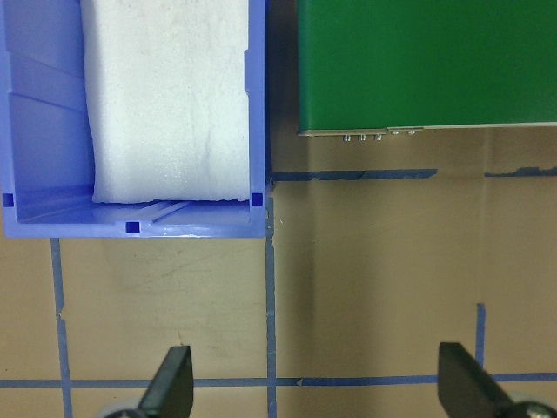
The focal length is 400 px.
**Question:** The spot at x=144, y=40 vs the spot at x=113, y=308: is the first one nearer the camera? (Y/N)
**Answer:** Y.

**Question:** How far does the spot at x=391, y=151 lie from the point of view of this shot, in cm?
**Answer:** 43.5 cm.

**Question:** Give me the range from the camera to the spot at x=207, y=260. (Unit: cm)
**Answer:** 45.2 cm.

**Question:** Let me know whether the spot at x=213, y=279 is farther from the camera than 80 cm. (Y/N)
**Answer:** N.

**Question:** Say the depth of the spot at x=425, y=181. (Unit: cm)
**Answer:** 43.9 cm.

**Question:** Can you tell if the spot at x=385, y=174 is more than 86 cm away from the camera? (Y/N)
**Answer:** N.

